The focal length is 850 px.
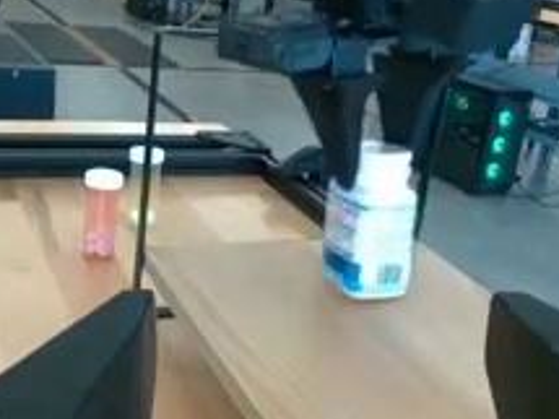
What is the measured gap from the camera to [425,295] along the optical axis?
1.646ft

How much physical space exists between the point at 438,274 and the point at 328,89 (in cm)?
15.7

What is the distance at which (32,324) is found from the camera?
0.494m

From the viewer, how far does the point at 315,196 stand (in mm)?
753

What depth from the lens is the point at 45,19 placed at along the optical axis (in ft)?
14.123

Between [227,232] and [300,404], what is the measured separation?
0.321 m

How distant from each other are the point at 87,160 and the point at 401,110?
38.6 cm

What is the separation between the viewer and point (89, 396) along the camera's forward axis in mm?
78

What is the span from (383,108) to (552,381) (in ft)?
1.367

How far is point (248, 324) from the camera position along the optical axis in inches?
17.02

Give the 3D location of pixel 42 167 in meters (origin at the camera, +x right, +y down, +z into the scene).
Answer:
(-0.219, -0.038, 0.761)

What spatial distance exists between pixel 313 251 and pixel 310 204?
206 mm

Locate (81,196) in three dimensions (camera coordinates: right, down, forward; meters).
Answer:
(-0.173, -0.011, 0.722)

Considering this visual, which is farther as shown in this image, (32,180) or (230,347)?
(32,180)

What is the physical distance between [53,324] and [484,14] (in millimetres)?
300

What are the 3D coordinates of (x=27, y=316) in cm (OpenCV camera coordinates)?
(-15.4, 6.5, 50.4)

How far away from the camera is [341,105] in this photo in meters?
0.449

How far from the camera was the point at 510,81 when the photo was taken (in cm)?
370.9

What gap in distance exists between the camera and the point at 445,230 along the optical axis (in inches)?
129.44
